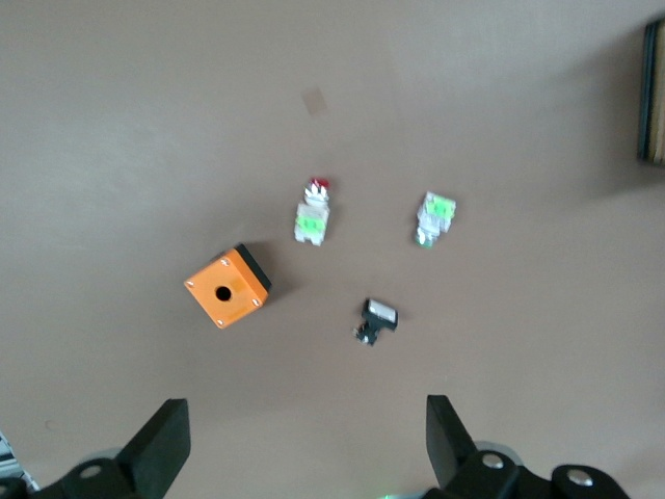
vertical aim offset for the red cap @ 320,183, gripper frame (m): up: 0.12
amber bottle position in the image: not visible
